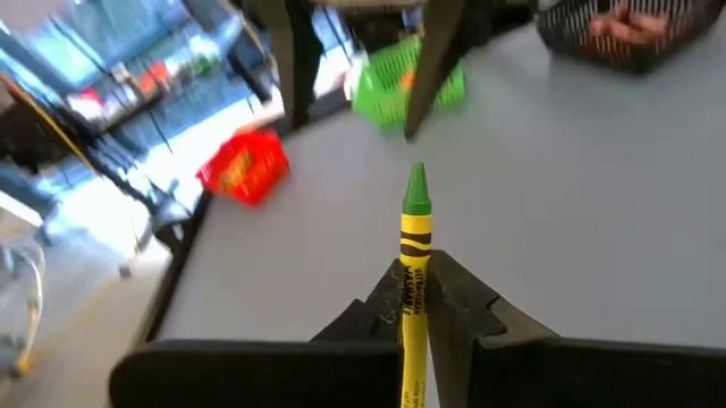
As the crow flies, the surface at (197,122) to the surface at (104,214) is 1.19 m.
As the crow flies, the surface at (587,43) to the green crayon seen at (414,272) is 0.41 m.
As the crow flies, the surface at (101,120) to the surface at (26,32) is 1.37 m.
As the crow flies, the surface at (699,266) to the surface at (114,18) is 3.73 m.
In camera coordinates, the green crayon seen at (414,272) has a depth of 0.09 m.
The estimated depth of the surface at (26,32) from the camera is 2.60 m.
